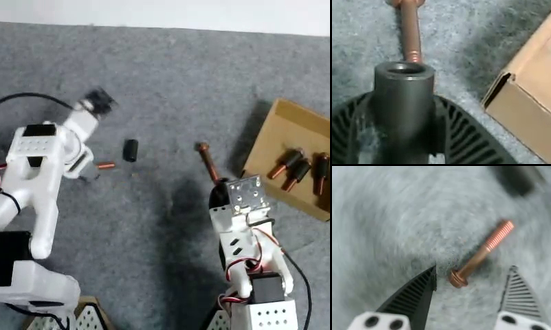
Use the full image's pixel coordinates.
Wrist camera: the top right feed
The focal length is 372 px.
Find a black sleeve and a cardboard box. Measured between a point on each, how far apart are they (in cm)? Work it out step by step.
Black sleeve: at (403, 85), depth ~ 11.2 cm
Cardboard box: at (537, 82), depth ~ 20.8 cm
Gap across the image ~ 7.1 cm
Depth gap = 20.8 - 11.2 = 9.6 cm
Straight-line distance = sqrt(gap across the image**2 + depth gap**2) = sqrt(7.1**2 + 9.6**2) = 11.9 cm
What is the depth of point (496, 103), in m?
0.18
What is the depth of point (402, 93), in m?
0.11
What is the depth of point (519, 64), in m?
0.17
